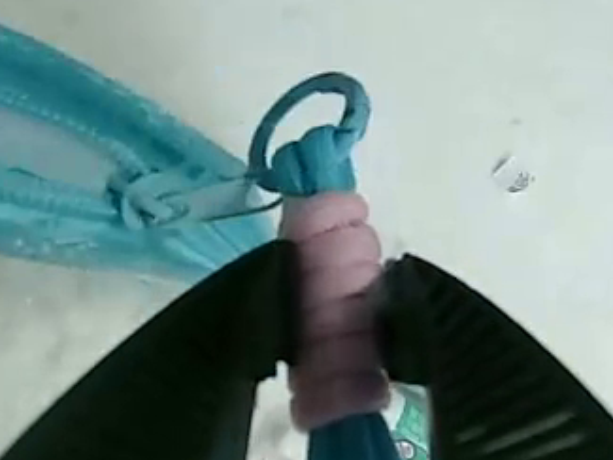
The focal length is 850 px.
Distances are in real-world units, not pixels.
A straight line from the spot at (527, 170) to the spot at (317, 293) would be 261mm long.
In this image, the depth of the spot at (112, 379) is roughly 108mm.
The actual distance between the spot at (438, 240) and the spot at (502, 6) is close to 120mm.
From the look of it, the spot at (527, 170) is 376mm from the camera.
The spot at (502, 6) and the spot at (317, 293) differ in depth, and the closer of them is the spot at (317, 293).
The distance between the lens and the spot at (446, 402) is 103mm.
